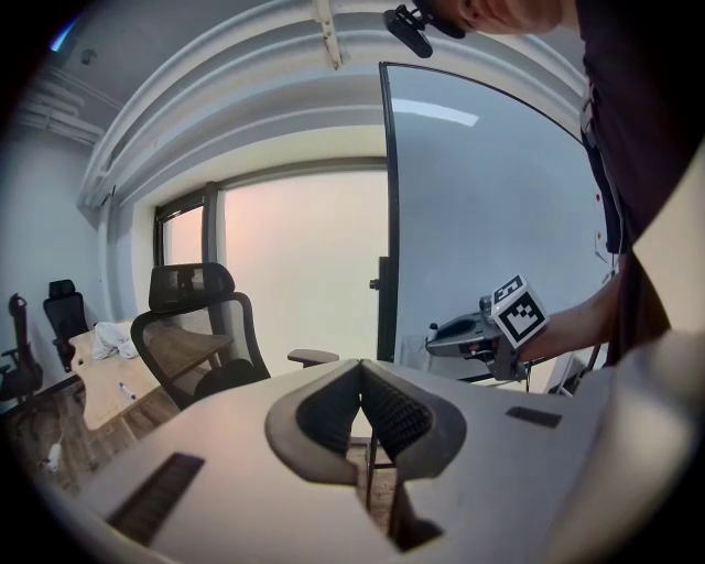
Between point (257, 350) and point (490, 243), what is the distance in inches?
38.38

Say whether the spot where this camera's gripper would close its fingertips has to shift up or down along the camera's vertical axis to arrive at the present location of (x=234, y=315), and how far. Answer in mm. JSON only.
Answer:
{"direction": "down", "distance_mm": 105}

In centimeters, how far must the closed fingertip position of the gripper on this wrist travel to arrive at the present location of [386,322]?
23.4

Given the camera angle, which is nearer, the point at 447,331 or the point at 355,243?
the point at 447,331

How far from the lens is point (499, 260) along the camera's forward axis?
0.314 meters

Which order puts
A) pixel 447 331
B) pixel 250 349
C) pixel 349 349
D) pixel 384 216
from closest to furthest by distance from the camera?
pixel 447 331 → pixel 250 349 → pixel 384 216 → pixel 349 349

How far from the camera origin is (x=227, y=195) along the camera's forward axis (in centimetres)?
101.5

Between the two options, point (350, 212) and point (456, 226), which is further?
point (350, 212)

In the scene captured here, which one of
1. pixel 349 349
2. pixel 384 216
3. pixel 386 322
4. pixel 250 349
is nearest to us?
pixel 386 322

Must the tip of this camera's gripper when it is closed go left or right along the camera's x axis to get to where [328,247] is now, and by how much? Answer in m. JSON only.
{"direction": "left", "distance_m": 0.169}

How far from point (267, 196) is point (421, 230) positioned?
44.02 inches

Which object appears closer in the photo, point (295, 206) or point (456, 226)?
point (456, 226)

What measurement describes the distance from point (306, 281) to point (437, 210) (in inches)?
35.69

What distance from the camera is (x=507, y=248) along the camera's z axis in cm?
30.9

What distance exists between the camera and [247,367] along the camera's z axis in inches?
25.20

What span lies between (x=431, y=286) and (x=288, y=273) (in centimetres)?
95.0

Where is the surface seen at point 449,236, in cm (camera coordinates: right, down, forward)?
(19.9, -9.3, 31.4)

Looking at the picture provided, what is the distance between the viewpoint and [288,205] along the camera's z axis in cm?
100.2

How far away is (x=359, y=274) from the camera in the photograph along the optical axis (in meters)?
1.031

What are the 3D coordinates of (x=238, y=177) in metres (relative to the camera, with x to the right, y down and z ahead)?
(-0.835, -0.742, 0.940)

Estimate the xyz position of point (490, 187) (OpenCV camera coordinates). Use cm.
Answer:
(31.5, -21.6, 29.1)

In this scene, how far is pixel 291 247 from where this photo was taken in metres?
1.037

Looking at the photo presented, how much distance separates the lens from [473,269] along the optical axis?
32.1 centimetres

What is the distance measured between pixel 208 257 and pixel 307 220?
0.804m

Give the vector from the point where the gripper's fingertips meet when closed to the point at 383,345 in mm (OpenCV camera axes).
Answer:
(55, 86, 232)

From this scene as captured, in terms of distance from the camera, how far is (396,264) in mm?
326

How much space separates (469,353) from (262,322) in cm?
126.7
